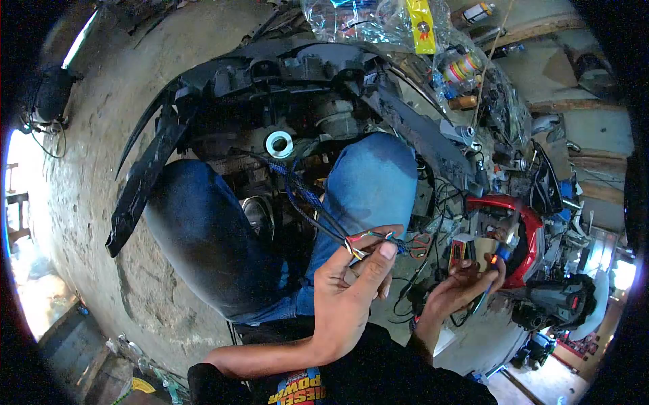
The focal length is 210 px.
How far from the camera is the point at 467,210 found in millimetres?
740

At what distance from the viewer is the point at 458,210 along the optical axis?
73.3cm

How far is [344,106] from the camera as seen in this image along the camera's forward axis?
19.9 centimetres

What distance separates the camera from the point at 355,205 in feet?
0.80

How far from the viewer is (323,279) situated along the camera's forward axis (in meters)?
0.20

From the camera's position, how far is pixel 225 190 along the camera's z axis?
259mm

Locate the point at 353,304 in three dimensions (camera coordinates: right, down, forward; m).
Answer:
(0.026, 0.092, 0.172)

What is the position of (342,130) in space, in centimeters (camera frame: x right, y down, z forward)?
(2.0, -8.3, 22.5)

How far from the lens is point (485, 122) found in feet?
2.40

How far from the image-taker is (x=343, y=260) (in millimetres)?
204

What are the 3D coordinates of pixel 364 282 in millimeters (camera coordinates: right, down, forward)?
(36, 72, 176)

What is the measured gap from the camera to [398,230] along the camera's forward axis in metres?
0.19
